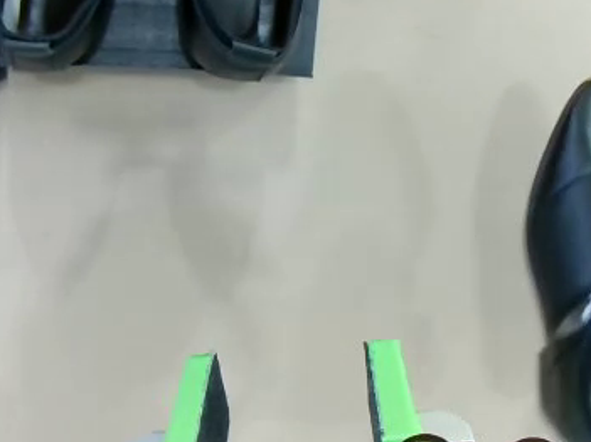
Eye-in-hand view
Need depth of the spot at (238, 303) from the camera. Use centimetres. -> Somewhere near 46.9 cm.
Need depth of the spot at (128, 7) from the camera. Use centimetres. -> Somewhere near 36.7 cm.
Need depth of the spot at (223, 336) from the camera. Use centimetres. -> Somewhere near 46.7 cm.
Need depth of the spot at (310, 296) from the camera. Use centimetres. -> Somewhere near 48.3 cm.
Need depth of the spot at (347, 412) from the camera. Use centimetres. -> Somewhere near 49.7 cm.
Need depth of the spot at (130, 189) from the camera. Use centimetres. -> Somewhere near 44.3 cm.
